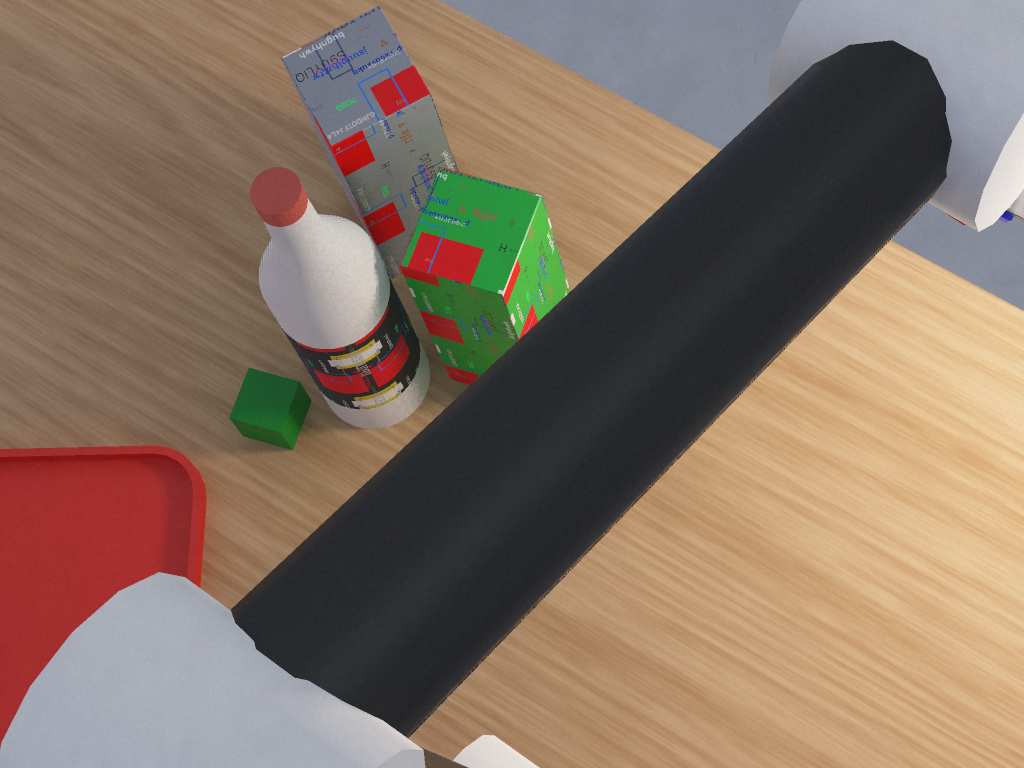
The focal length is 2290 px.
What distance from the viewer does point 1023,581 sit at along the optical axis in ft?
4.84

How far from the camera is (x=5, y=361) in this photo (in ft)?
5.35

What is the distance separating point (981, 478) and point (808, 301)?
0.63 m

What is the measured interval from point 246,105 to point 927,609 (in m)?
0.61

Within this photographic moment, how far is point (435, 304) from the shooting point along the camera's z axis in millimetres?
1440

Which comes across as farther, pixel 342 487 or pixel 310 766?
pixel 342 487

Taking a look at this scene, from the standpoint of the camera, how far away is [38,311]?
64.58 inches

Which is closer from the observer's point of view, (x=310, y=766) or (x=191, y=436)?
(x=310, y=766)

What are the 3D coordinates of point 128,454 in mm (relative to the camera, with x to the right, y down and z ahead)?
(-264, 49, 1578)

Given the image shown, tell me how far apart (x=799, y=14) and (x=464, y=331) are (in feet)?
1.75

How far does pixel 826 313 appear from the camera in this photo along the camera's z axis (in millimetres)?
1558

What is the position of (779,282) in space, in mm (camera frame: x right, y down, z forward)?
(104, -39, 891)

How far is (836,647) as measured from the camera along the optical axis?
4.842 ft

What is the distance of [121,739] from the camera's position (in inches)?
28.97

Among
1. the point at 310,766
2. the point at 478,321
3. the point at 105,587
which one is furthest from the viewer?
the point at 105,587

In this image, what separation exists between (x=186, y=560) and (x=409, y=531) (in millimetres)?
783

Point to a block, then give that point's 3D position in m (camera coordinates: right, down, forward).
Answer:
(270,408), at (-0.163, 0.017, 1.548)

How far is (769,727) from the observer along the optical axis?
4.802 ft
